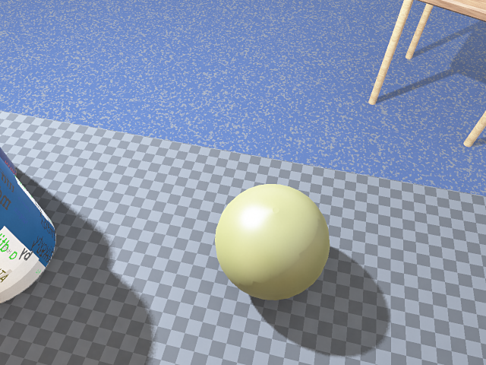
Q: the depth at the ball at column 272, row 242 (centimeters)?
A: 19
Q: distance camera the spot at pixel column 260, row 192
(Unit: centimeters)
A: 20
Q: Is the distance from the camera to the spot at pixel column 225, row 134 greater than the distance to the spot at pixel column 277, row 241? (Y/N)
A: Y
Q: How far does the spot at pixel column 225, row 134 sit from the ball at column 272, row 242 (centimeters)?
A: 123
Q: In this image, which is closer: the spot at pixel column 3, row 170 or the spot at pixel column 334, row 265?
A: spot at pixel column 3, row 170
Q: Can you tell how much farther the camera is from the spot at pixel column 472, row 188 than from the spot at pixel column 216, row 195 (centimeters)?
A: 97
